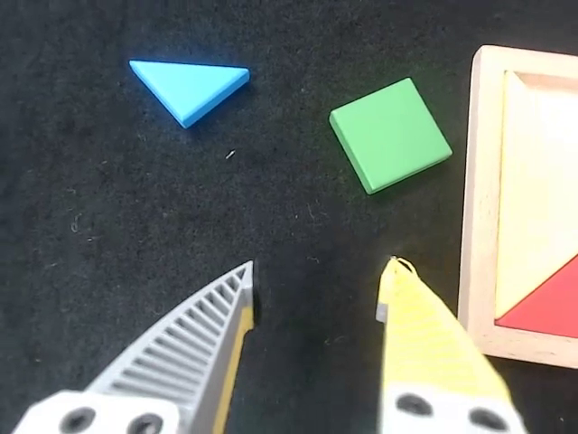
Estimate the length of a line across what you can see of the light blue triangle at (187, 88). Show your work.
Real size ≈ 2.5 cm
Edges: (185, 128), (189, 64)
Size in the image = √((189 − 185)² + (128 − 64)²) = 64 px
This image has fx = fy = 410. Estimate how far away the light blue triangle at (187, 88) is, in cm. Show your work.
Depth = focal length × real size / size in the image = 410 × 2.5 / 64 = 16.0 cm
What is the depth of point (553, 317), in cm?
14.9
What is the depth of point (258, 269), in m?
0.155
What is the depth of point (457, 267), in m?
0.156
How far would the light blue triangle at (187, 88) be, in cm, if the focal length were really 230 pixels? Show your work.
Depth = focal length × real size / size in the image = 230 × 2.5 / 64 = 9.0 cm
